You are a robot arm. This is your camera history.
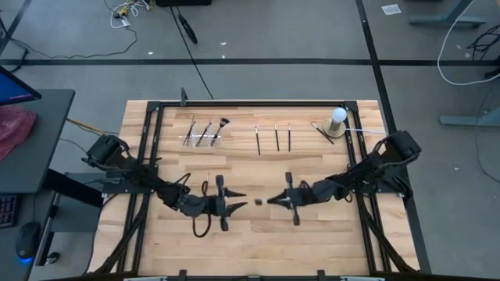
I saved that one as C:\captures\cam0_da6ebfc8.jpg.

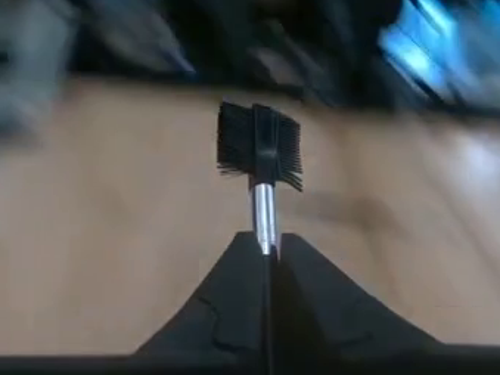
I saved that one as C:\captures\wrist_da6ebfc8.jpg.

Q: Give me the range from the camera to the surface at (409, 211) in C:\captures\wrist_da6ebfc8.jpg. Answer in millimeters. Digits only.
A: 386
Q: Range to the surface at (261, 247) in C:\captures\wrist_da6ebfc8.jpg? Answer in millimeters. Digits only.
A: 98
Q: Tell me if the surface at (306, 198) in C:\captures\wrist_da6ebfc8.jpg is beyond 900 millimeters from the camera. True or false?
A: false
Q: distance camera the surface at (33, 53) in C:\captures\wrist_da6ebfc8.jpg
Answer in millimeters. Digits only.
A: 500
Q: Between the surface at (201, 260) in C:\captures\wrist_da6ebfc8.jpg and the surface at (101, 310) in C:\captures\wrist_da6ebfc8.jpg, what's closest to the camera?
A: surface at (101, 310) in C:\captures\wrist_da6ebfc8.jpg
